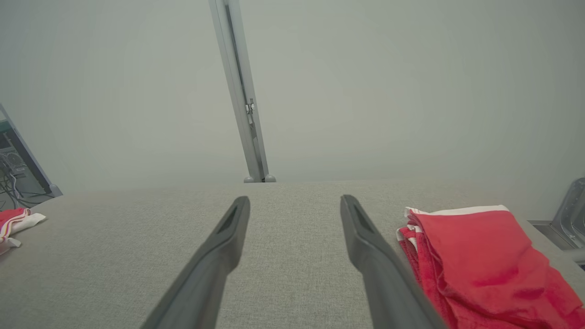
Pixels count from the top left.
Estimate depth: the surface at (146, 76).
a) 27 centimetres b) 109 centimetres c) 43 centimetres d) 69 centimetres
d) 69 centimetres
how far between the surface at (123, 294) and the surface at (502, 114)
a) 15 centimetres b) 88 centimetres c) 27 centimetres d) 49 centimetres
b) 88 centimetres
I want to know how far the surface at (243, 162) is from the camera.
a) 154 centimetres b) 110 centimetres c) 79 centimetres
c) 79 centimetres
